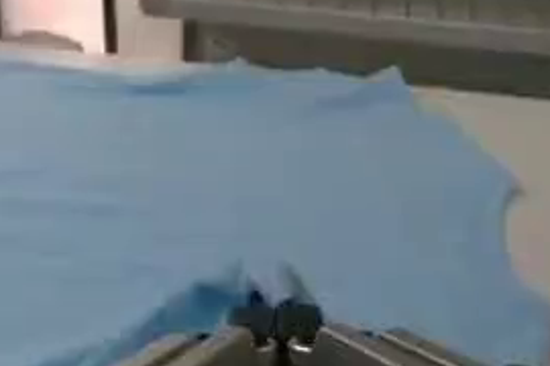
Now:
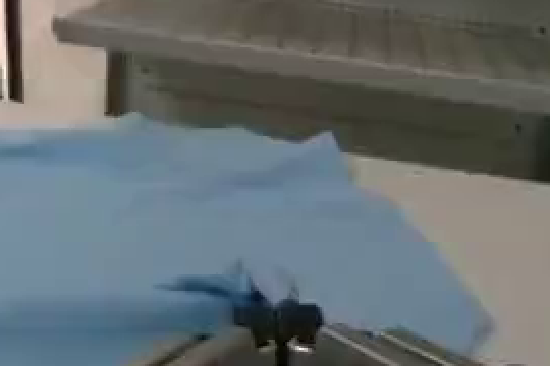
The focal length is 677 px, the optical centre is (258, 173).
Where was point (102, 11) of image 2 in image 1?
out of view
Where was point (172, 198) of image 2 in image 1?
[276, 117]
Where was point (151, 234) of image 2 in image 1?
[265, 139]
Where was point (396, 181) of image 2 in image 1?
[449, 103]
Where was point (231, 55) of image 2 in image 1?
[299, 20]
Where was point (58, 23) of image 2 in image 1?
out of view
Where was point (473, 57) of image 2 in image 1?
[521, 12]
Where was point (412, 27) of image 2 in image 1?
out of view
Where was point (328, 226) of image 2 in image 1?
[397, 133]
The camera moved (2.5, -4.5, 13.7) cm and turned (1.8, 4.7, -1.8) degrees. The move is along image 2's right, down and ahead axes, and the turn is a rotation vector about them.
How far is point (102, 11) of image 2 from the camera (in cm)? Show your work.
Same point in image 1: out of view, so can't triangulate
Depth ≈ 115.9 cm
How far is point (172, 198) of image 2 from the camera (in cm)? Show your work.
Same point in image 1: (276, 117)
Lens distortion: small
Without the rotation = (276, 117) rotated by (-1.8, -4.7, 1.8) degrees = (222, 138)
Shift in y = 138 − 198 = -60 px
Pixels from centre = 138 − 173 = -35 px
Depth = (focal length × move down − pixels from centre × move ahead) ÷ shift = (677 × (-4.5) − (-35) × 13.7) ÷ (-60) = (-3046.5 − (-479.5)) ÷ (-60) = -2567 ÷ (-60) = 42.8 cm
